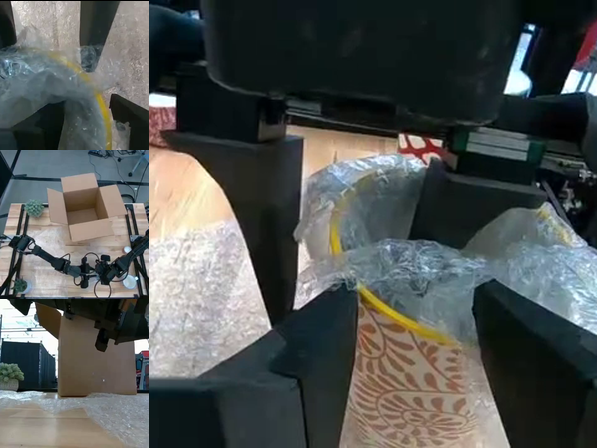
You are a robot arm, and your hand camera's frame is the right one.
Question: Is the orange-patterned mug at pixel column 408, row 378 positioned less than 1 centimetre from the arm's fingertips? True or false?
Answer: false

